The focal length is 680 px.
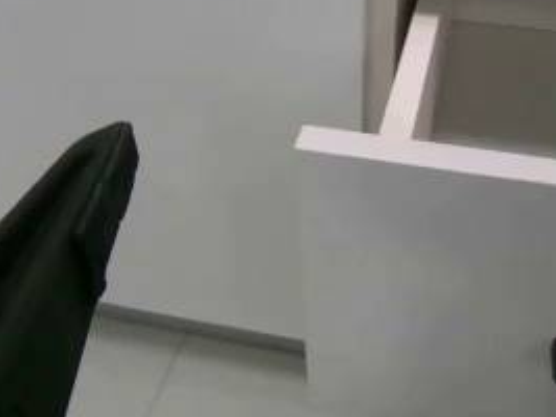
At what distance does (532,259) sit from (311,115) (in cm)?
25.1

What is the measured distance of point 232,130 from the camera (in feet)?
1.796

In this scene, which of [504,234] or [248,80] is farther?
[248,80]

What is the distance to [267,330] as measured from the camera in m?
0.714

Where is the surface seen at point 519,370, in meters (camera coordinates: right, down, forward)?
(0.131, 0.088, 0.360)

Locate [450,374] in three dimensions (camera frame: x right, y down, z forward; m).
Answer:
(0.097, 0.093, 0.376)

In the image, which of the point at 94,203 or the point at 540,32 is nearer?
the point at 94,203

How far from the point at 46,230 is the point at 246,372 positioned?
72.2 centimetres

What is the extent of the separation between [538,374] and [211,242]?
0.356m

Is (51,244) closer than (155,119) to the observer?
Yes

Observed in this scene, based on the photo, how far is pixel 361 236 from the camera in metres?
0.317

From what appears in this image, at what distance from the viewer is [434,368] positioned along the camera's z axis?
37.6cm

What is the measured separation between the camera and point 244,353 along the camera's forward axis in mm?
818

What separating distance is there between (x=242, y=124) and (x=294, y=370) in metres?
0.369

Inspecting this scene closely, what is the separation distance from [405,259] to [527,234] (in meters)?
0.059

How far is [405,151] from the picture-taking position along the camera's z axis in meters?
0.284

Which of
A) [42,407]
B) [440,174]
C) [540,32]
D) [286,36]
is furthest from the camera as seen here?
[540,32]

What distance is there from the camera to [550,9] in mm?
619

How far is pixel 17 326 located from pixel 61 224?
0.79 inches

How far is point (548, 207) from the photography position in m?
0.278

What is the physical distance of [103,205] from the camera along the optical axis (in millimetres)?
115

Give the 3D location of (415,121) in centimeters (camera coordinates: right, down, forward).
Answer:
(7.8, -4.9, 37.8)

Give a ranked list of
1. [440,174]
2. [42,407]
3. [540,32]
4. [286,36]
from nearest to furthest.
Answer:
[42,407]
[440,174]
[286,36]
[540,32]
